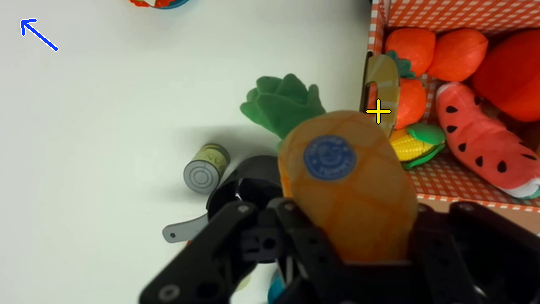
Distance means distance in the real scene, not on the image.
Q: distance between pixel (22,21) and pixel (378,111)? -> Roughly 17.0 inches
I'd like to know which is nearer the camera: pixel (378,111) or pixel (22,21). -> Pixel (378,111)
